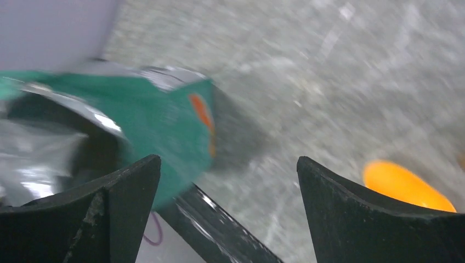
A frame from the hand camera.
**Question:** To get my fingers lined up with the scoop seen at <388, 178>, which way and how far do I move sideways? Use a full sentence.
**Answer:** Taken left-right from the claw, the scoop seen at <388, 178> is located 207 mm right.

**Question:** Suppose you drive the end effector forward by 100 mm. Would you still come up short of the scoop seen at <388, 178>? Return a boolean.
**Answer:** false

